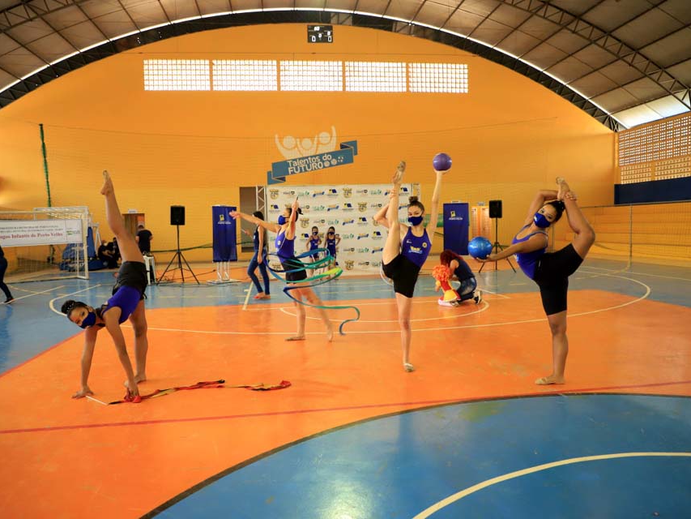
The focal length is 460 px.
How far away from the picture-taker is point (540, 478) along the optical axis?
3191 millimetres

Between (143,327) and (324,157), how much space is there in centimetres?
1490

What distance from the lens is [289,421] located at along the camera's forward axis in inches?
167

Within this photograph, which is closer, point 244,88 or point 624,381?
point 624,381

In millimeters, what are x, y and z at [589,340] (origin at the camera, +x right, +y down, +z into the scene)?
(3643, 1216, 6892)

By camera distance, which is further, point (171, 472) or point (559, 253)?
point (559, 253)

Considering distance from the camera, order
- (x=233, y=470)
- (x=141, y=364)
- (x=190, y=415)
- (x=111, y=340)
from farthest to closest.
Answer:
(x=111, y=340)
(x=141, y=364)
(x=190, y=415)
(x=233, y=470)

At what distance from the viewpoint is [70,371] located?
5.87 metres

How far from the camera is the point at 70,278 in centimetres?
1724

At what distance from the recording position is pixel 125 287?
504 centimetres

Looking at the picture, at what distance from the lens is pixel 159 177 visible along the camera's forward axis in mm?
23011

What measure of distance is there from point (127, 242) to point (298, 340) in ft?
10.0

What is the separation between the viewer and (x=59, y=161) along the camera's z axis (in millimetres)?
22398

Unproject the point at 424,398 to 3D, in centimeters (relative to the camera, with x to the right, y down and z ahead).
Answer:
(82, 143, 475)

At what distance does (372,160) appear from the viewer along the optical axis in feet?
78.7

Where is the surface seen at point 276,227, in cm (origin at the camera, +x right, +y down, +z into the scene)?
(-113, -52, 758)

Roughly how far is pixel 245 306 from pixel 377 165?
49.5ft

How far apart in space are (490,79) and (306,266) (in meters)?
22.3

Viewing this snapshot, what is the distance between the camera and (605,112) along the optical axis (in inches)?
1026

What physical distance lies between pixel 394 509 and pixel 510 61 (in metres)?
27.1

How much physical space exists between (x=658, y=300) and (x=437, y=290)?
4.93 meters

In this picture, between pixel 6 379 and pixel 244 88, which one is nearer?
pixel 6 379

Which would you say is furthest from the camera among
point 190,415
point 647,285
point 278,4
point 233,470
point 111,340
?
point 278,4
